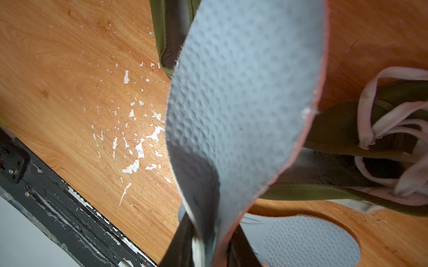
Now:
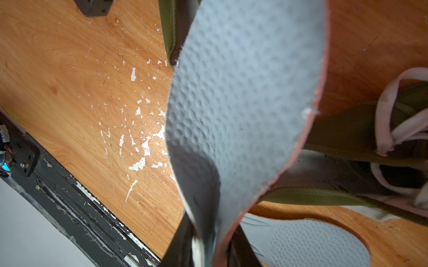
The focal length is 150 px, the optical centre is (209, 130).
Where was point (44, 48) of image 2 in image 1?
[34, 52]
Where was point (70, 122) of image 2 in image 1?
[62, 125]
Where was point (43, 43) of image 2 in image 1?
[34, 47]
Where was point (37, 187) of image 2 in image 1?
[27, 194]
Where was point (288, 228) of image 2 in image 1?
[282, 225]
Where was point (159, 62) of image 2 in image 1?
[152, 64]
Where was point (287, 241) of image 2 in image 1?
[281, 238]
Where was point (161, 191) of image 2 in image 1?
[155, 193]
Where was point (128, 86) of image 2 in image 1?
[121, 88]
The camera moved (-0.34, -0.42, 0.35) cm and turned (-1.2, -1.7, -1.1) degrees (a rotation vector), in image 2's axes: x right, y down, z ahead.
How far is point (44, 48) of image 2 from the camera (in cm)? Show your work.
Match in image 1: (34, 52)
Lens distortion: small, but non-square pixels can throw off triangulation
Depth ~ 27.7 cm
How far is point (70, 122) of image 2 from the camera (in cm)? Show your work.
Match in image 1: (62, 125)
Lens distortion: small
Corrected for the turn = (62, 125) rotated by (1.2, 1.7, 1.1) degrees = (70, 119)
Shift in y = 119 - 122 = -3 px, too small to triangulate
Depth ~ 28.3 cm
